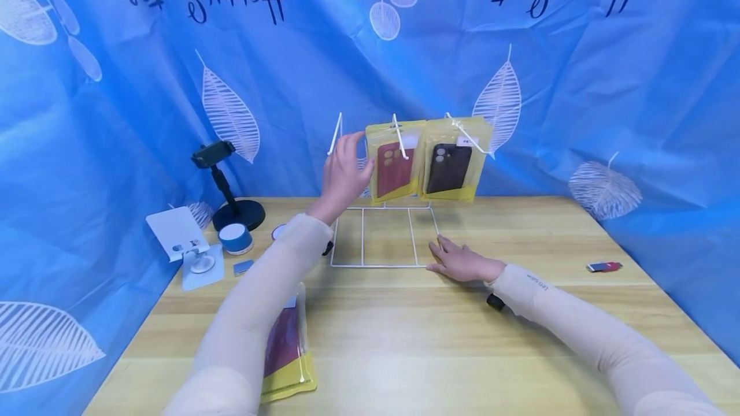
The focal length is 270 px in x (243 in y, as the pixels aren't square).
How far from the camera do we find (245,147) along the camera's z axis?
66.5 cm

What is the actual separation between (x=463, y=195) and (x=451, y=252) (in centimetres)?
14.7

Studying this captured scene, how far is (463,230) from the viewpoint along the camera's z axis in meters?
0.675

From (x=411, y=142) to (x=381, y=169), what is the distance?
8.3 cm

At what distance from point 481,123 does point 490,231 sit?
0.300 metres

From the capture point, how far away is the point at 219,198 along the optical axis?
76.7cm

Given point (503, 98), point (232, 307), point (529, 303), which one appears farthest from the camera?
point (503, 98)

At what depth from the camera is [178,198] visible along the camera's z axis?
23.38 inches

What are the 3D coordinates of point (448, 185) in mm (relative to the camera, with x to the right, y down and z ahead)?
(175, -56, 603)

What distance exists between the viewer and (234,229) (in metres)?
0.605

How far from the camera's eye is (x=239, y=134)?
2.105 ft

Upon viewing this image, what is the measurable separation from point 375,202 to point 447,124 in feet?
0.781

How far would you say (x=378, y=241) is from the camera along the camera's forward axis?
2.128 ft

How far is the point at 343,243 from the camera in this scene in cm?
64.5

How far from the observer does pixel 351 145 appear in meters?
0.429

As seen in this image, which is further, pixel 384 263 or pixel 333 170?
pixel 384 263

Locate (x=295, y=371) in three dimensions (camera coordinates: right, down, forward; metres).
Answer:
(-0.119, 0.286, 0.424)

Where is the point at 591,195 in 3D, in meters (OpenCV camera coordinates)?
(0.603, -0.040, 0.731)

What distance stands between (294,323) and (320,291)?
0.083 metres

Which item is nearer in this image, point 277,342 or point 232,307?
point 232,307

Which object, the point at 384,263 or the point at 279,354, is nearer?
the point at 279,354

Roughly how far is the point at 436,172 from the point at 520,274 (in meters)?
0.273

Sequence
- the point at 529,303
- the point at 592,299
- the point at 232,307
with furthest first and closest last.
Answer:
the point at 592,299, the point at 529,303, the point at 232,307
